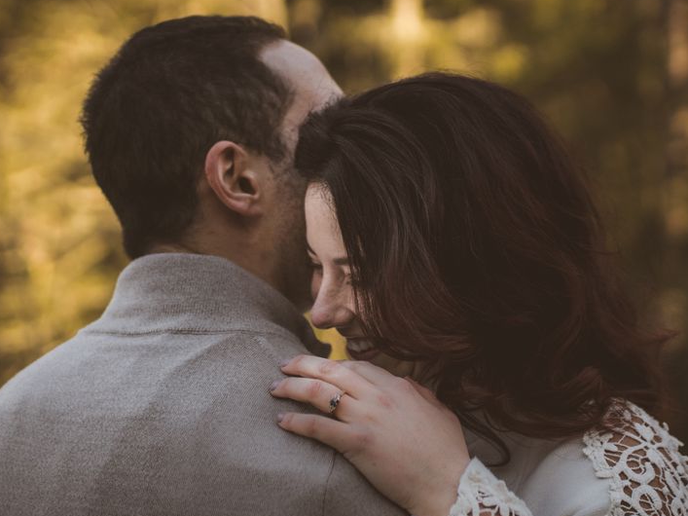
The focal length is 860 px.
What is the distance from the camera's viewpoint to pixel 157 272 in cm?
177

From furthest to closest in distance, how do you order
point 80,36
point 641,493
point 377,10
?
1. point 377,10
2. point 80,36
3. point 641,493

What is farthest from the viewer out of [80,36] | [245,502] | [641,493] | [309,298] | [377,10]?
[377,10]

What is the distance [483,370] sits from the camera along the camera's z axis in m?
1.89

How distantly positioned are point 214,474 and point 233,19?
1185 mm

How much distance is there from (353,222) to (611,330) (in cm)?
70

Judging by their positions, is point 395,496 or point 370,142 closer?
point 395,496

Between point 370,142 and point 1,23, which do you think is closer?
point 370,142

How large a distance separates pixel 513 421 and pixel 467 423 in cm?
12

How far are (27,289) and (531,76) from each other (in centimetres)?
812

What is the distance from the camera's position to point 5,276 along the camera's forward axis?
1014 centimetres

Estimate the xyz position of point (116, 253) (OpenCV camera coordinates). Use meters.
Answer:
(-2.78, -0.05, 10.57)

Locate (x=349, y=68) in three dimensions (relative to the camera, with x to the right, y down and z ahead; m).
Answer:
(0.09, -2.78, 12.68)

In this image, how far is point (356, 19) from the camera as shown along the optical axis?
12542mm

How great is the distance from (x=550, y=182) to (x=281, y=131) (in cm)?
64

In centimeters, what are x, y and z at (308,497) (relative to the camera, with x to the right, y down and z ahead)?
(-6, 39, 140)

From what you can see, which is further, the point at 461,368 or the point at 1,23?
the point at 1,23

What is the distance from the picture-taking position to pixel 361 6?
44.0 ft

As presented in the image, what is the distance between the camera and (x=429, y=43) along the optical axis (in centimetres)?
1141

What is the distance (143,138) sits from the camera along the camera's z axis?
6.59 feet

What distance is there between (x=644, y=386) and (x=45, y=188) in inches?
341

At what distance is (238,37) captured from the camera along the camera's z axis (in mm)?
2110

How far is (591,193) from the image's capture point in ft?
7.00
